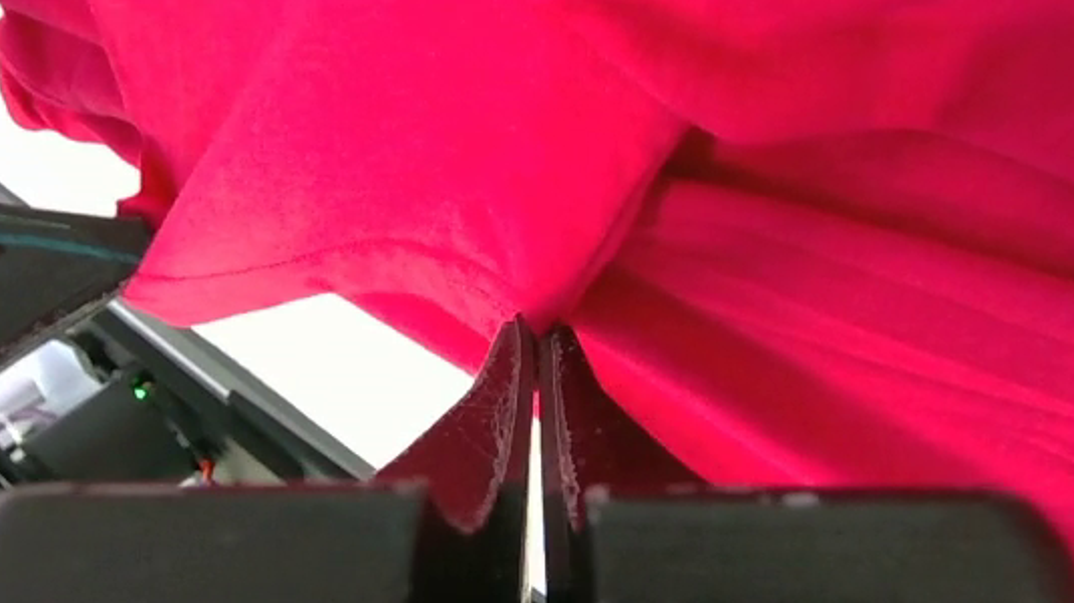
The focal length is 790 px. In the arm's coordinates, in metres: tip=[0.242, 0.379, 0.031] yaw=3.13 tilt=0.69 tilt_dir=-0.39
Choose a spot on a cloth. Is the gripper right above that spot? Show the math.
Cloth: at (769, 67)
Where the gripper would land: (576, 306)
Offset right in the picture ≈ 0.031 m
Offset up in the picture ≈ 0.059 m
Picture right, in the arm's axes = (cos(yaw), sin(yaw)) = (cos(3.13), sin(3.13)) = (-1.000, 0.012)
Picture up, in the arm's axes = (-sin(yaw), cos(yaw)) = (-0.012, -1.000)
Move = offset right × picture right + offset up × picture up = 0.031 × (-1.000, 0.012) + 0.059 × (-0.012, -1.000) = (-0.032, -0.059) m
Target = tip + move = (0.242, 0.379) + (-0.032, -0.059) = (0.210, 0.320) m
Length of the move = √((-0.032)² + (-0.059)²) = 0.067 m
Lined up (within 0.02 m)? 0.067 ≥ 0.02, so no
